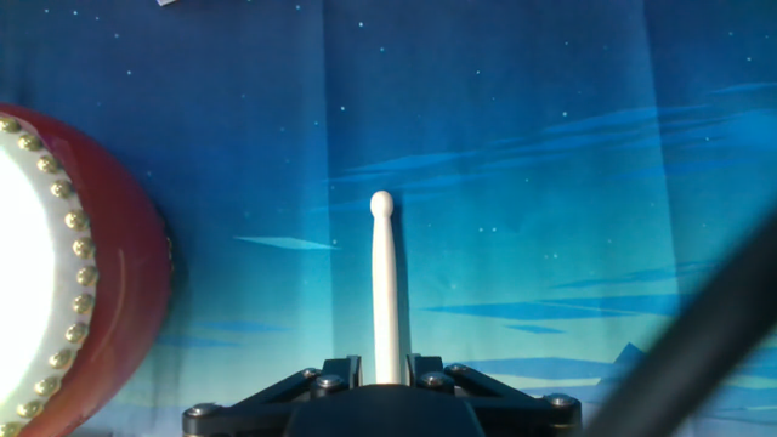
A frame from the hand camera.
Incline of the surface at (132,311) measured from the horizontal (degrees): 86
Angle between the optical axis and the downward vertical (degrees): 5
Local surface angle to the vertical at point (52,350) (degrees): 59
